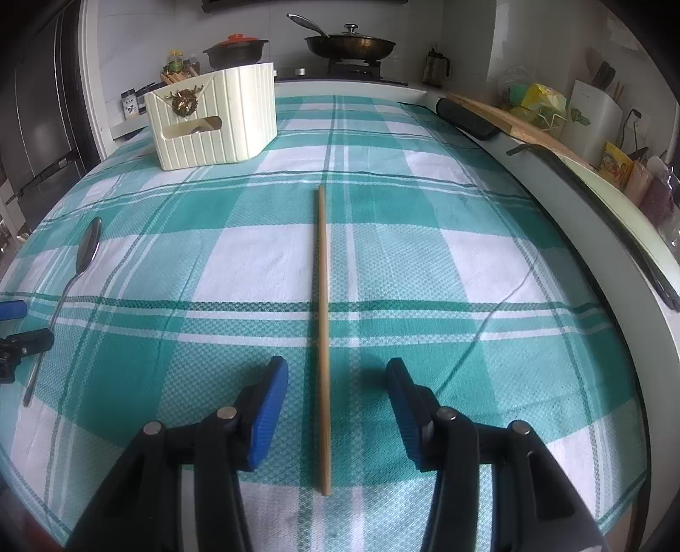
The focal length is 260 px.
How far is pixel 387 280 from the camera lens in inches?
6.43

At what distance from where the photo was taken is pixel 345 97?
0.545 m

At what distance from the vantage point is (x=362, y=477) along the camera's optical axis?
93 millimetres

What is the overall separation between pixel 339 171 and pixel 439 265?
0.511ft

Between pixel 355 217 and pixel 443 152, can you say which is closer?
pixel 355 217

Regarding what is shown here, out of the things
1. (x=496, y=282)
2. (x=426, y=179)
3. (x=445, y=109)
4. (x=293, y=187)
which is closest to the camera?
(x=496, y=282)

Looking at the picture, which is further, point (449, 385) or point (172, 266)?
point (172, 266)

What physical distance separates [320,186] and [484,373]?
0.209 meters

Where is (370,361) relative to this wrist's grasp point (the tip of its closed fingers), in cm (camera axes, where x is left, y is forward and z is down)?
(-1.7, 0.1, -0.2)

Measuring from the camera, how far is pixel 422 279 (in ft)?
0.542

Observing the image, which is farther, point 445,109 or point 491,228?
point 445,109

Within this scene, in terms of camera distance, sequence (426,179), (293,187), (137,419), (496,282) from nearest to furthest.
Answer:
(137,419) < (496,282) < (293,187) < (426,179)

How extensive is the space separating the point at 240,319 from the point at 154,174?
316mm

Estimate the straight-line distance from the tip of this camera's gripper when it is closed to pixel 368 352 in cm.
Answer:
1.7

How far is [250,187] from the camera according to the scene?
238 mm

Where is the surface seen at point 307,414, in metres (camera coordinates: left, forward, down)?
(0.013, 0.112, 0.056)

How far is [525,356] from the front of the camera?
0.128 metres

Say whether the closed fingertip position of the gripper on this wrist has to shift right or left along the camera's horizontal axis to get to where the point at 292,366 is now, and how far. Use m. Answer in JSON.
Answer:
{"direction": "left", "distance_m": 0.023}

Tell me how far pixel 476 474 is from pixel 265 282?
0.487 feet

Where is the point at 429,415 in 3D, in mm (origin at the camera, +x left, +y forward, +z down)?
(-30, 74, 40)

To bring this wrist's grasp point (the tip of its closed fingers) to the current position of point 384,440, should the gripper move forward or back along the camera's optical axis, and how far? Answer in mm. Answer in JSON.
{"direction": "back", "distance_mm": 26}

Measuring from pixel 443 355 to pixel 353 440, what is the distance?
0.066m

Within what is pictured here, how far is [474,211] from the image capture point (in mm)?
224

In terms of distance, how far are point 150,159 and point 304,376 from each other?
0.464 metres

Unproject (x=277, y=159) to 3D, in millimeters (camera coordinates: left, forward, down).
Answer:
(71, 282, -163)

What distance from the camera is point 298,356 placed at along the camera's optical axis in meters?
0.131

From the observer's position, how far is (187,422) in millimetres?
103
